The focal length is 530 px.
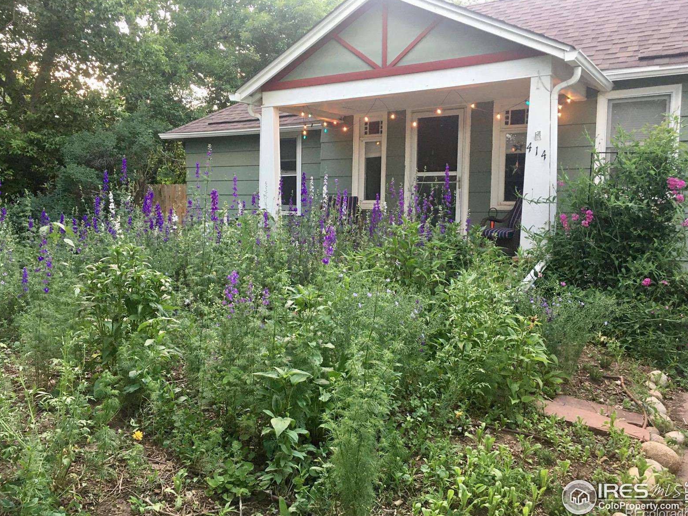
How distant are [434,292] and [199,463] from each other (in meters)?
2.78

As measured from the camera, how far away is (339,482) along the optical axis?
2.14m

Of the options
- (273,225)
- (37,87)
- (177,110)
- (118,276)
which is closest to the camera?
(118,276)

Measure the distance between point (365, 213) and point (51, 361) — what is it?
22.0 feet

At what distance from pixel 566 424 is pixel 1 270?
472 cm

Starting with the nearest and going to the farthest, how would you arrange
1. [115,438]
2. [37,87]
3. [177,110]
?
[115,438] < [37,87] < [177,110]

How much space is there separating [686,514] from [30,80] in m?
19.3

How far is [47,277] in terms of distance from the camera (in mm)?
3956

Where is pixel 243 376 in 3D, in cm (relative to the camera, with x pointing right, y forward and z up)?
(-48, 253, -56)

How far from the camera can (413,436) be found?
296 centimetres

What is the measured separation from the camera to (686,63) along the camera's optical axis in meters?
6.31

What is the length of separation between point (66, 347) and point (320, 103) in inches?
237

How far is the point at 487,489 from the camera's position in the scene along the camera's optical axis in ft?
8.25

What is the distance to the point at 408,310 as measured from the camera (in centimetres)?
340

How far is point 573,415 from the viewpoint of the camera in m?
3.42

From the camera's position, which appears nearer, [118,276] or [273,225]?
[118,276]

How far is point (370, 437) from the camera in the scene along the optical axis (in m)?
2.14

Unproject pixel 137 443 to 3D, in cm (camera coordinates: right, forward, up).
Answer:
(-100, 257, -90)

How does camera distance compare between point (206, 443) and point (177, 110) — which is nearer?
point (206, 443)

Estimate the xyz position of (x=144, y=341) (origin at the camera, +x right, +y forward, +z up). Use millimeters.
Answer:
(-1122, 2992, -470)

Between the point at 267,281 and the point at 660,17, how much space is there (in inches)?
285

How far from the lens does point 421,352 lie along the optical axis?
350 centimetres
